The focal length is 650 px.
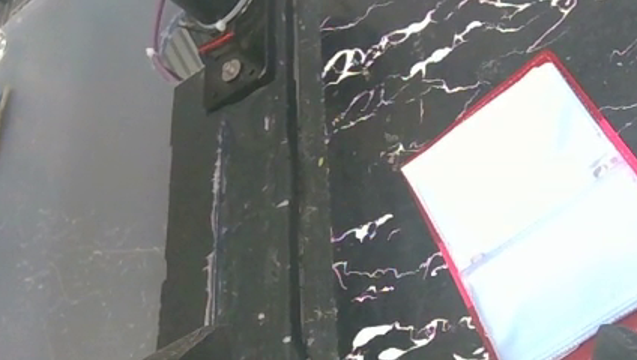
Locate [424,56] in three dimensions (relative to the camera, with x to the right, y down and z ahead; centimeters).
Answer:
(6.6, -7.6, 40.8)

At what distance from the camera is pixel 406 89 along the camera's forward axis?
40.7 cm

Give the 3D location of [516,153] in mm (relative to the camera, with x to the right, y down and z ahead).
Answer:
(98, -14, 318)

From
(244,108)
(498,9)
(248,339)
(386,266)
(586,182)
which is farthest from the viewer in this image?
(244,108)

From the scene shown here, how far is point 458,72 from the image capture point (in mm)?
383

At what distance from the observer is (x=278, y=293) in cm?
41.0

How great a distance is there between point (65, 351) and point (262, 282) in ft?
0.696

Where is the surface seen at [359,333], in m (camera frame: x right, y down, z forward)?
(0.023, 0.084, 0.349)

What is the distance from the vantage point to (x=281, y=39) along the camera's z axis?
522 mm

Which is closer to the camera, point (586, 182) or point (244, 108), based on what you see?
point (586, 182)

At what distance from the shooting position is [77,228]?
24.01 inches

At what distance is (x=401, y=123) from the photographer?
0.395 meters

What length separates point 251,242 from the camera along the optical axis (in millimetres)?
448

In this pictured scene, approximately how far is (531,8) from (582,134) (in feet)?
0.327

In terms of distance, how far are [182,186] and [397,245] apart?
22.4 centimetres

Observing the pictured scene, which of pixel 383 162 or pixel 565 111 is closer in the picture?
pixel 565 111

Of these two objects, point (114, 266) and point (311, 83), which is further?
point (114, 266)

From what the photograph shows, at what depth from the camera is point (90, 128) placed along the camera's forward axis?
2.226 feet

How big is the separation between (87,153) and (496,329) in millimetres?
485

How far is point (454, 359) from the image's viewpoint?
303 mm

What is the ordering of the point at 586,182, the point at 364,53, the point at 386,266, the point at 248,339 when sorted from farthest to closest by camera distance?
the point at 364,53 > the point at 248,339 > the point at 386,266 > the point at 586,182

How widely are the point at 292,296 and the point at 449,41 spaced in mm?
182

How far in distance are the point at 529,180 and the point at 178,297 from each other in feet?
0.882
